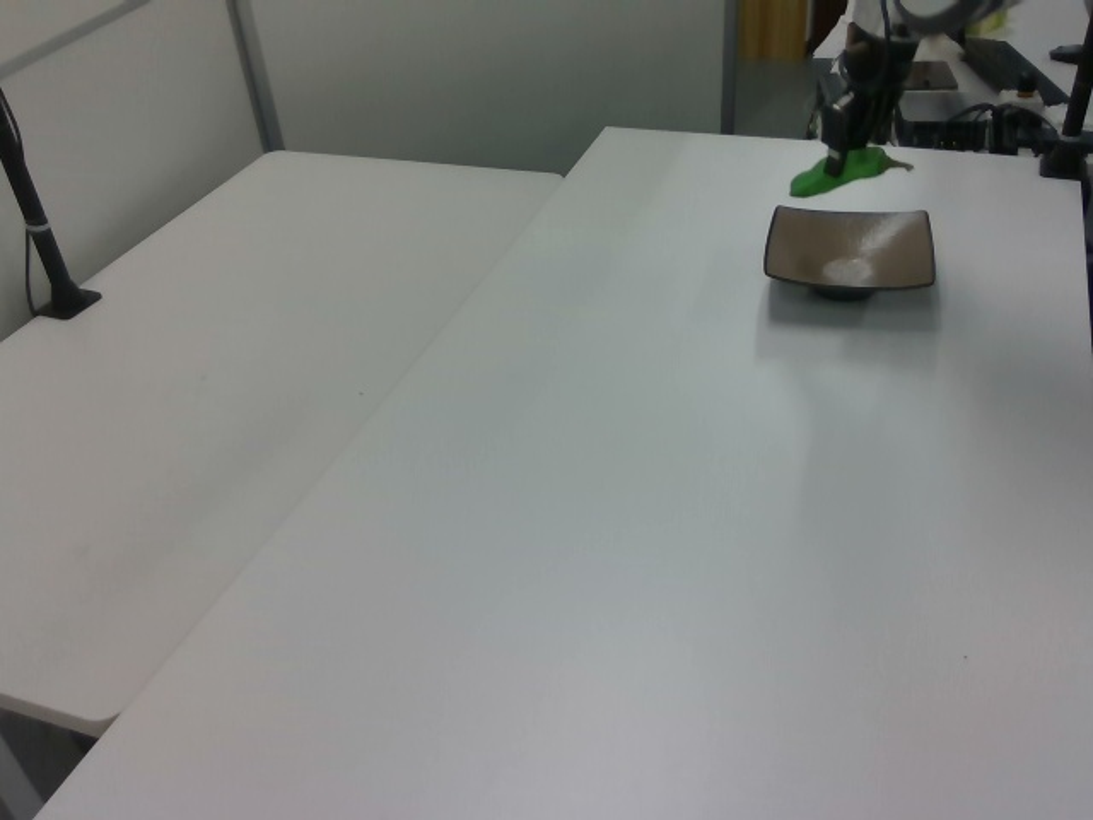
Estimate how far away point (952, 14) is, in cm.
100.1
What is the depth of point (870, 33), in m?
1.156
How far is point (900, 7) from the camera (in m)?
1.029
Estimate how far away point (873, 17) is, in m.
1.145
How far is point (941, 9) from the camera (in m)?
1.000
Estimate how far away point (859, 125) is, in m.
1.236
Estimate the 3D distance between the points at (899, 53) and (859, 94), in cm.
6.1
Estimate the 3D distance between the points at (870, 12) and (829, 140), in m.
0.154
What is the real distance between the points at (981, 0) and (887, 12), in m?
0.163
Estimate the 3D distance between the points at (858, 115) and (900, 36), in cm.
11.3
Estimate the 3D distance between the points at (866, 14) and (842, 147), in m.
0.160
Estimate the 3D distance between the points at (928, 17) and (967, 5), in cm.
3.7
